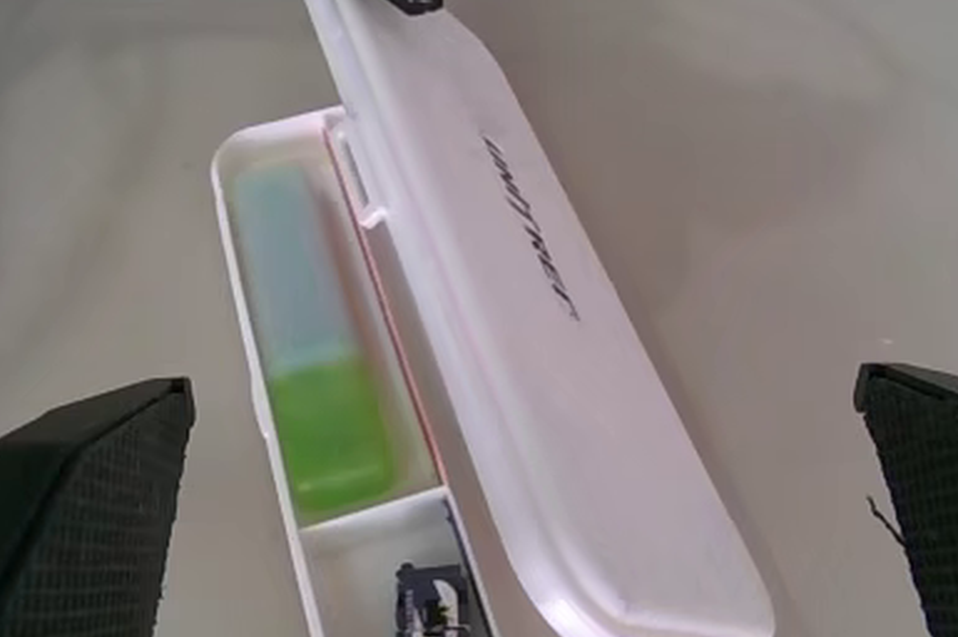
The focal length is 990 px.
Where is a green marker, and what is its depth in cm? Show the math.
Position in the image: (334, 439)
Edge pixels: (260, 350), (354, 326)
Apparent span = √((354 − 260)² + (350 − 326)²) = 97 px
Real span ≈ 2.5 cm
Distance = focal length × real span / apparent span = 990 × 2.5 / 97 = 25.5 cm
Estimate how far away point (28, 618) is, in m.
0.063
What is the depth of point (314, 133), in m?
0.295
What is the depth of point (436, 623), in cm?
21.1
